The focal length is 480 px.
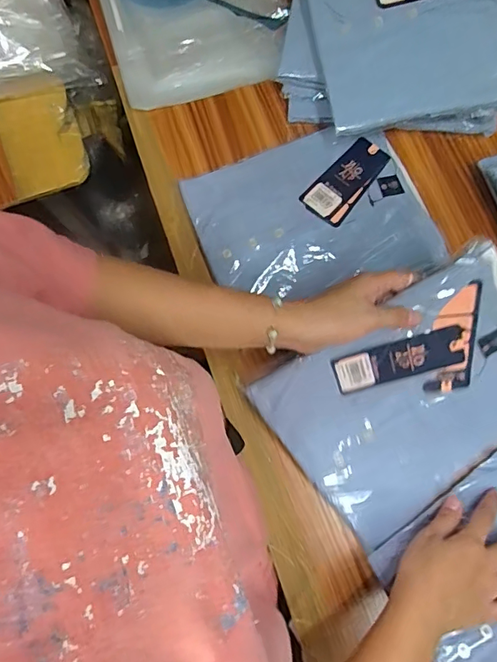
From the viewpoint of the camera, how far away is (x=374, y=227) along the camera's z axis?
0.523 m

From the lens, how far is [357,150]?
55.5 cm

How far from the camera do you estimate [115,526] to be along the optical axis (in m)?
0.210

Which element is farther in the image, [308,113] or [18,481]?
[308,113]

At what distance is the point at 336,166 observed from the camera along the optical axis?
0.547 metres

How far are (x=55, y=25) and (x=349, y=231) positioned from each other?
1.433 ft

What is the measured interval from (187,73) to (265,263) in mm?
277

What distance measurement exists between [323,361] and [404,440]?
12.5 cm

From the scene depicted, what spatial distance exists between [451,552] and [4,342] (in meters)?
0.398

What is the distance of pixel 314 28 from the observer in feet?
1.683

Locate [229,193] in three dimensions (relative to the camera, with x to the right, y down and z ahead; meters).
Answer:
(-0.021, -0.160, 0.544)

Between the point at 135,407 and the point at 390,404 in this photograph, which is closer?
the point at 135,407

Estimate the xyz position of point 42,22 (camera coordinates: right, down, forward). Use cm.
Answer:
(-24.1, -36.3, 54.4)

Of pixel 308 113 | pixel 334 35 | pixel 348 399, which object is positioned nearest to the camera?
pixel 348 399

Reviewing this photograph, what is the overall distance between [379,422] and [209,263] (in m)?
0.245

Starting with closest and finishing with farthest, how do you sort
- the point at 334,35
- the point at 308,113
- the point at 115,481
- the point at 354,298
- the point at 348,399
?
1. the point at 115,481
2. the point at 354,298
3. the point at 348,399
4. the point at 334,35
5. the point at 308,113

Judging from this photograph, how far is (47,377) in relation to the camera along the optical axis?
0.208m

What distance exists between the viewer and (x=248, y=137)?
23.02 inches

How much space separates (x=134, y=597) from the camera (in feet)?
0.674

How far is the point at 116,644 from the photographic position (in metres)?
0.193

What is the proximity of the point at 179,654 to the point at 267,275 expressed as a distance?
1.219 ft

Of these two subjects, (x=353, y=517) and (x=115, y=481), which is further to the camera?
(x=353, y=517)

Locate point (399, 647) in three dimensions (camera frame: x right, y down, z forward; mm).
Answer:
(114, 239, 373)
